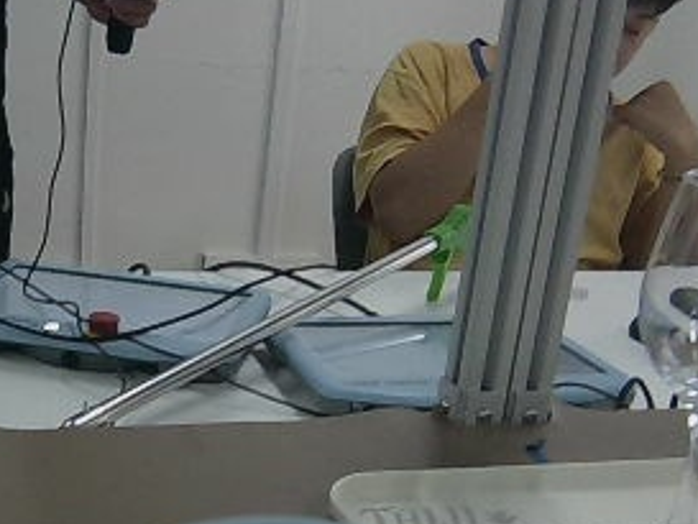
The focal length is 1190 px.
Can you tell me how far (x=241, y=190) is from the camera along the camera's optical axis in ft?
8.666

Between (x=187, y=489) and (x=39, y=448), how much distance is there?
0.092 metres

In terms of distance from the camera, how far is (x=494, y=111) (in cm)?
71.1

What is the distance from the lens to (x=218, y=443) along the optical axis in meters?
0.681

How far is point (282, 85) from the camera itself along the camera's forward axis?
2590 millimetres

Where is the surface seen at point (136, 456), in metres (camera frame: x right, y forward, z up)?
(-0.117, 0.648, -0.108)

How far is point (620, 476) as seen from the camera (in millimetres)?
687

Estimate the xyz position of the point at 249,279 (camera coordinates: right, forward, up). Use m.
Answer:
(-0.111, 1.336, -0.020)

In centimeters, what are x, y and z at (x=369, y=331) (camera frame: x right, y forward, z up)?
(1.9, 116.9, -6.7)

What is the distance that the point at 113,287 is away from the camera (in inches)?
47.03

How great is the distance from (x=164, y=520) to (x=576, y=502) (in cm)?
22.8

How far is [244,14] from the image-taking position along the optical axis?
2.516 meters

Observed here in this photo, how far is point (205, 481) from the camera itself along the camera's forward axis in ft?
2.068

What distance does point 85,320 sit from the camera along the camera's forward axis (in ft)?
3.481

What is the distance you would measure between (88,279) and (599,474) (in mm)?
677
